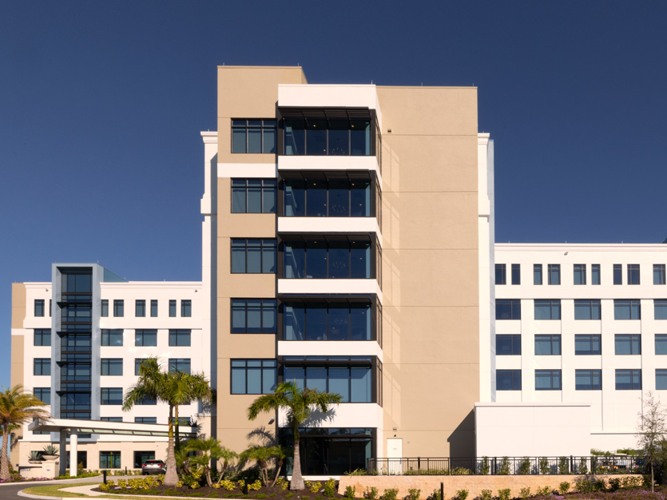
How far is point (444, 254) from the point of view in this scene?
43814 millimetres

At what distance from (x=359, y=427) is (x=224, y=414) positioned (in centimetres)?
727

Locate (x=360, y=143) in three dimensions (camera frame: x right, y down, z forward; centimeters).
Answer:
(152, -592, 4231)

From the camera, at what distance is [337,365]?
4076 centimetres

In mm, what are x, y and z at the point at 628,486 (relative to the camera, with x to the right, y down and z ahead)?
(12728, 10188, 32713)

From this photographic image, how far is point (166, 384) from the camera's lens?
130ft

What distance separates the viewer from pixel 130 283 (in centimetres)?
7957

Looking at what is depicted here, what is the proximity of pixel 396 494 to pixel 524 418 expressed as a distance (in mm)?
9294

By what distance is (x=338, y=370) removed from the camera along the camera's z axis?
134ft

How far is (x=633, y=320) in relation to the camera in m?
67.1

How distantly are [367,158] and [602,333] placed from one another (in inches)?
1417

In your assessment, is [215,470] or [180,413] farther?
[180,413]

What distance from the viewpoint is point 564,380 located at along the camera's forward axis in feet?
219

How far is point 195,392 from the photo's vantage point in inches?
1609

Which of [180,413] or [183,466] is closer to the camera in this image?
[183,466]

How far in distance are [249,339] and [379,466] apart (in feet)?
31.6

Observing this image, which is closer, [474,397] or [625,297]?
[474,397]

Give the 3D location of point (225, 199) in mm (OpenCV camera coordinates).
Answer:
(-5965, -2823, 42679)

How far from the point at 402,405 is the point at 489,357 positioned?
8.05m

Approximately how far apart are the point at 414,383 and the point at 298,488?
10.6 metres

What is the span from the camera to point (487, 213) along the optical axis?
166 ft
